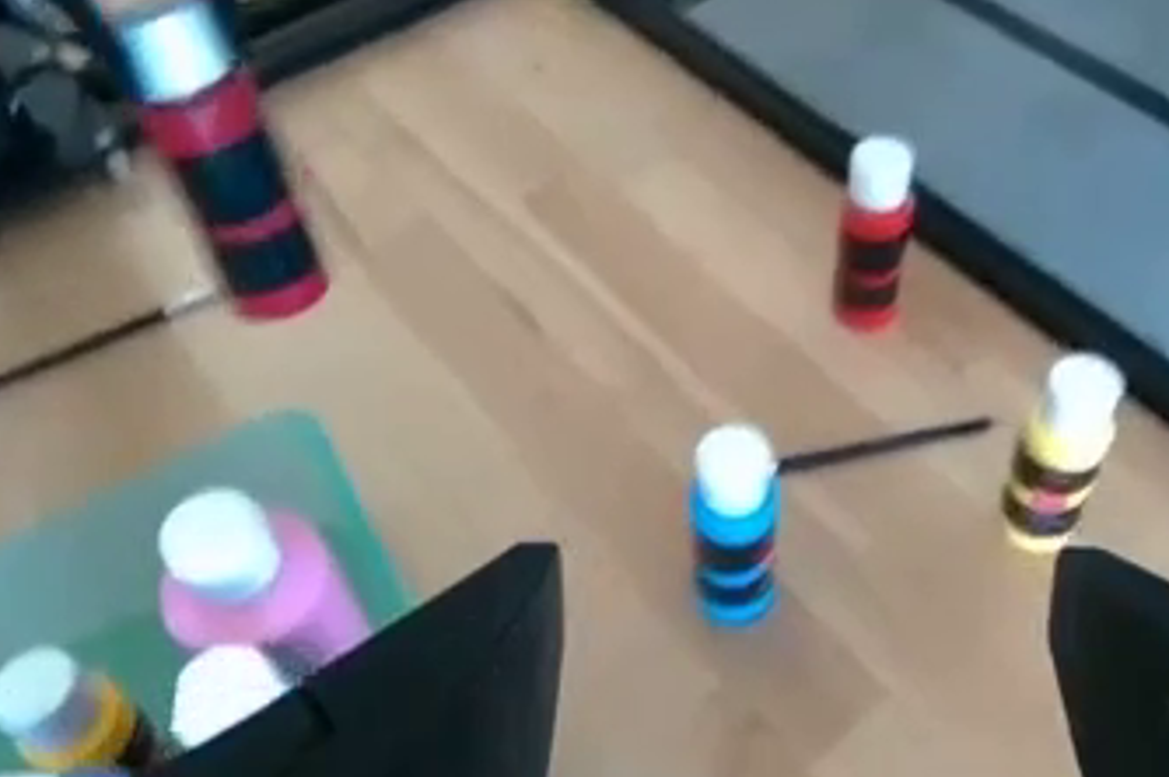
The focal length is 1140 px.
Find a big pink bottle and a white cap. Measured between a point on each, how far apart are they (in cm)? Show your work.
Big pink bottle: at (253, 589), depth ≈ 32.0 cm
White cap: at (215, 533), depth ≈ 31.7 cm
Gap across the image ≈ 1.9 cm
Depth gap = 32.0 − 31.7 = 0.3 cm
Straight-line distance = √(gap across the image² + depth gap²) = √(1.9² + 0.3²) = 1.9 cm
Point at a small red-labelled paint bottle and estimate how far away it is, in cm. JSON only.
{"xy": [876, 215], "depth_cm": 51.7}
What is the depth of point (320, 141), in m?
0.68
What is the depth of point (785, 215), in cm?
62.5
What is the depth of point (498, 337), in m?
0.58
